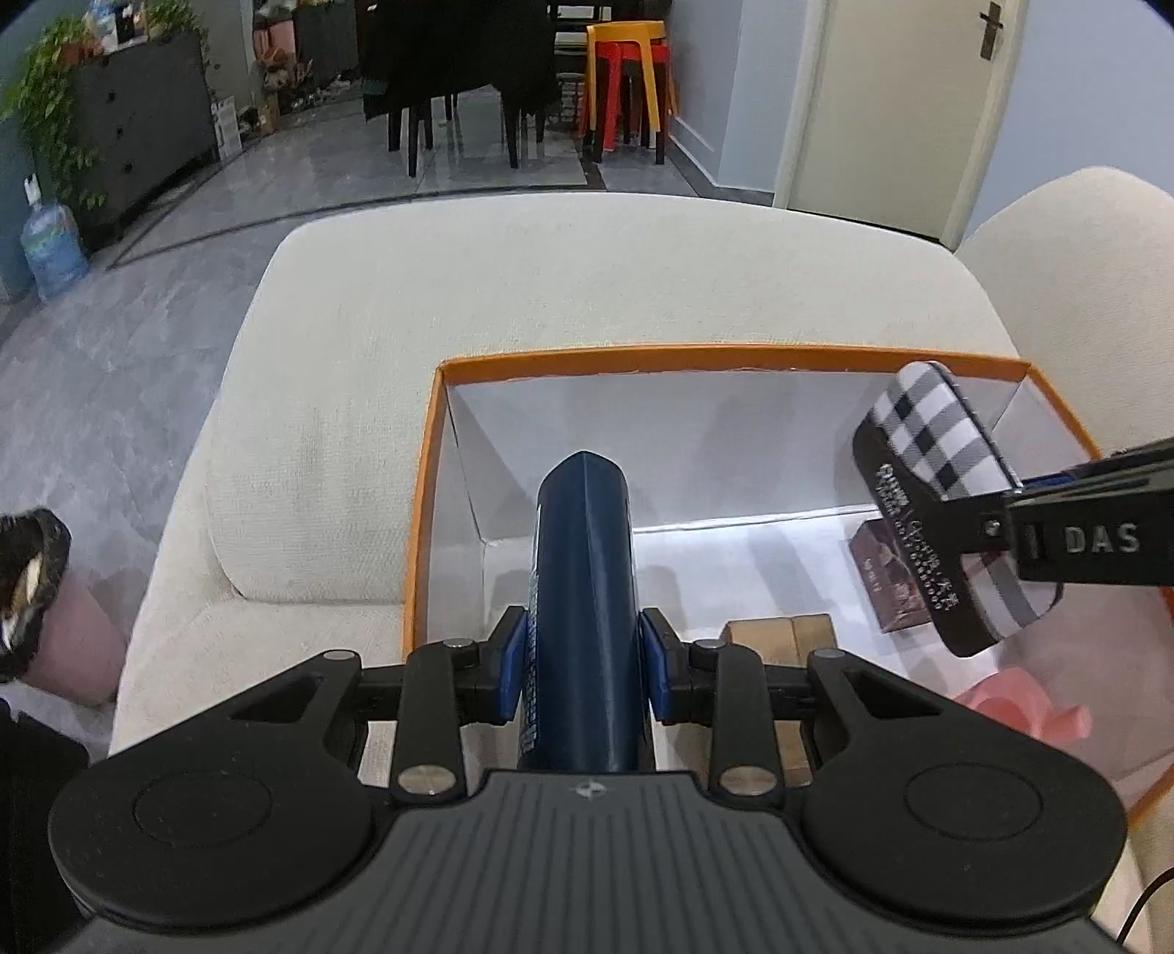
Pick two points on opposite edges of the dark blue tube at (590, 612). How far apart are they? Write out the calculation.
Real size ≈ 2.7 cm
Opposite edges: (529, 610), (637, 614)
Size in pixels = √((637 - 529)² + (614 - 610)²) = 108 px
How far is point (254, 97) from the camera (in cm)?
252.9
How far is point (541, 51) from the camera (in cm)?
136.8
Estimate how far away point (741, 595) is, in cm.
25.6
